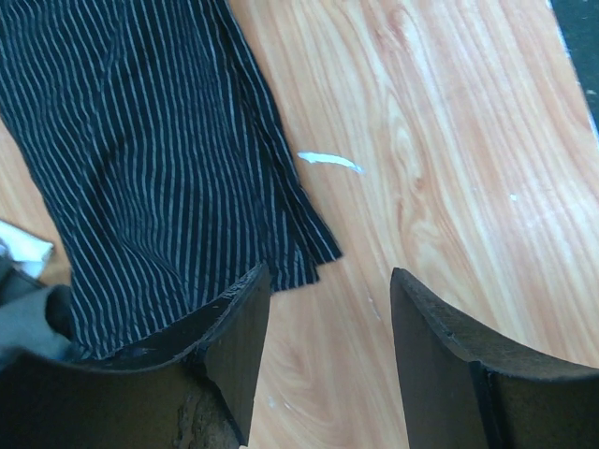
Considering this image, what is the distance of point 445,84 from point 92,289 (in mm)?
220

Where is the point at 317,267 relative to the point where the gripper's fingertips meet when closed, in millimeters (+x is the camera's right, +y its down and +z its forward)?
(-2, 3, 63)

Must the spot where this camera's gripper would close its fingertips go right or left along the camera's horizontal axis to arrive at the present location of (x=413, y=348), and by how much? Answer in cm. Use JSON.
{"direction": "right", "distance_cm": 1.8}

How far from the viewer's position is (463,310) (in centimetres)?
18.7

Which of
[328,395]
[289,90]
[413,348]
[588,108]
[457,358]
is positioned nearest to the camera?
[457,358]

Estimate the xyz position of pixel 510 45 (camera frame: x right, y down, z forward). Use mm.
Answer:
(88, -75, 162)

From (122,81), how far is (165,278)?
0.106m

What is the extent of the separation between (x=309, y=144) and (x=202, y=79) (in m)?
0.063

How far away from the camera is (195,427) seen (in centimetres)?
6.7

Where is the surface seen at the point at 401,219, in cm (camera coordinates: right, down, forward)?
(4.9, -0.2, 19.1)

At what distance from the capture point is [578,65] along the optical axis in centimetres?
17.0

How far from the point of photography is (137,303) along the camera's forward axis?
0.238 m

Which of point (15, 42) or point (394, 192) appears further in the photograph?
point (15, 42)

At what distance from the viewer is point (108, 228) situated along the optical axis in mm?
240

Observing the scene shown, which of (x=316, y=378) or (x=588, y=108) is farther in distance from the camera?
(x=316, y=378)

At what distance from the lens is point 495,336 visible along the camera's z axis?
0.277 ft

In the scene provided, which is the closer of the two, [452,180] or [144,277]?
[452,180]

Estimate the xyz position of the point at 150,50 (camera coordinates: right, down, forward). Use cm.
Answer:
(-7.6, -8.9, 21.4)

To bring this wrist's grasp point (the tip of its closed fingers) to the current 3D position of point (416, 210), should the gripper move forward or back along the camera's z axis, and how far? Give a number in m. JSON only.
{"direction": "forward", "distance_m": 0.039}

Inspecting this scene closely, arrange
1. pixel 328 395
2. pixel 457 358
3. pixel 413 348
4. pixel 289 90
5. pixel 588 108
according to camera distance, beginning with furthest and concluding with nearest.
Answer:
pixel 328 395
pixel 289 90
pixel 588 108
pixel 413 348
pixel 457 358

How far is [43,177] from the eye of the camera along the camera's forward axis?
0.244 metres

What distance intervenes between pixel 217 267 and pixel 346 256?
0.226 feet

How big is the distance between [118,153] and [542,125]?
211mm

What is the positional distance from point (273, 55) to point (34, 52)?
13.8cm

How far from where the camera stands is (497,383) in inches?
2.05

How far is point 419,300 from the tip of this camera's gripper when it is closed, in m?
0.047

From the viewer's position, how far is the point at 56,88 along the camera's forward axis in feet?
0.768
